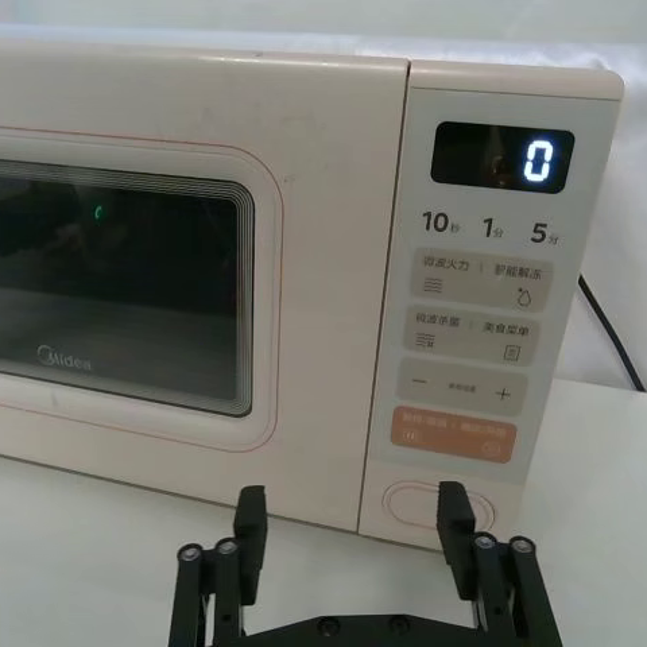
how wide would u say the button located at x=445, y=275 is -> Edge to edge, the button located at x=445, y=275 spans 21mm.
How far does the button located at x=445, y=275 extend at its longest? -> At full length, the button located at x=445, y=275 measures close to 58mm.
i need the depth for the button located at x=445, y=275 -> The button located at x=445, y=275 is at a depth of 232mm.
